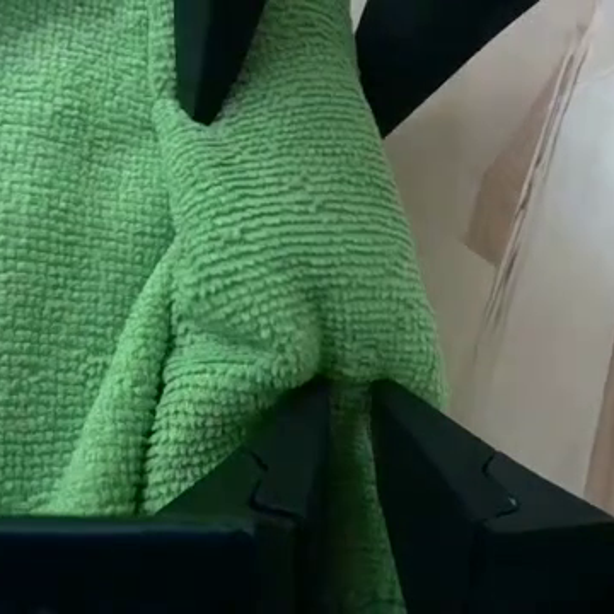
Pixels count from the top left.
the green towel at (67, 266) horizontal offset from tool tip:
0.054 m to the left
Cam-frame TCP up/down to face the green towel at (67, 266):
up
